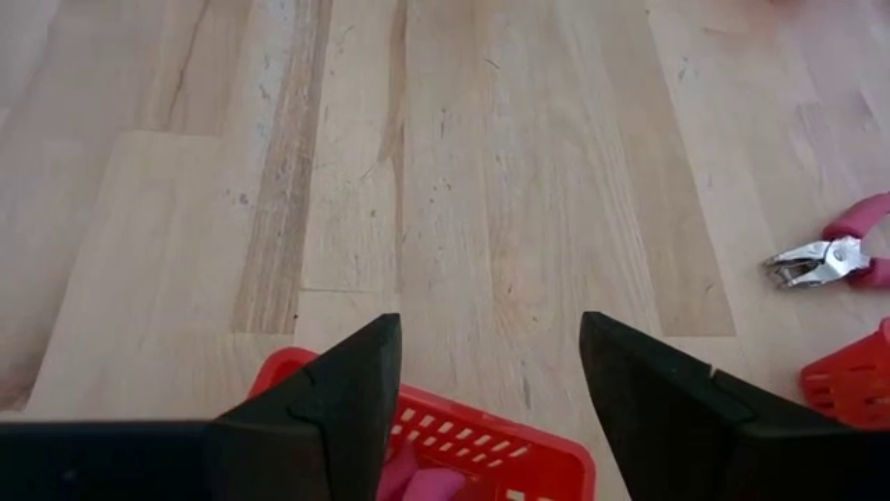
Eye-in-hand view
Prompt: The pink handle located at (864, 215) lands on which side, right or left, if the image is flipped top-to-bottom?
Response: right

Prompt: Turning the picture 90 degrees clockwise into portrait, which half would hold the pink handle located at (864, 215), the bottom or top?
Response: bottom

